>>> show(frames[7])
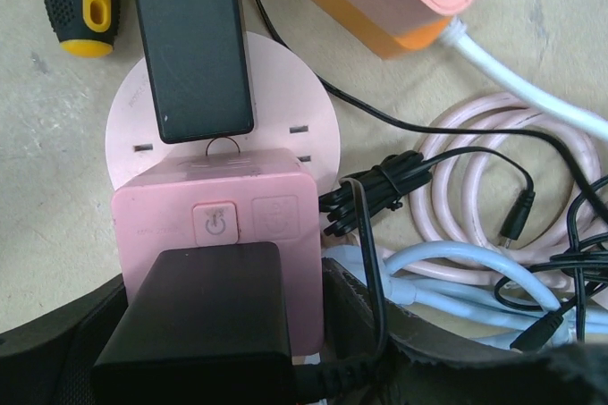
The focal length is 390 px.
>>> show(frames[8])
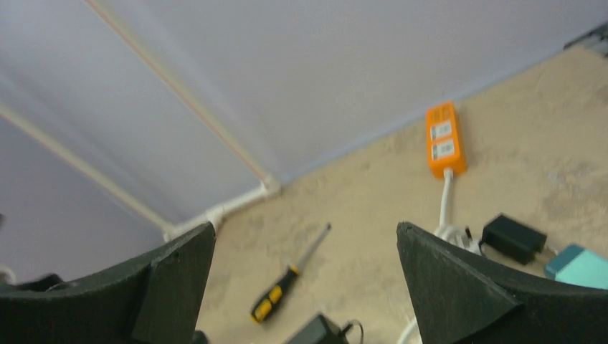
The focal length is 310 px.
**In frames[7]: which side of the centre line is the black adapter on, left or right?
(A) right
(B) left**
B

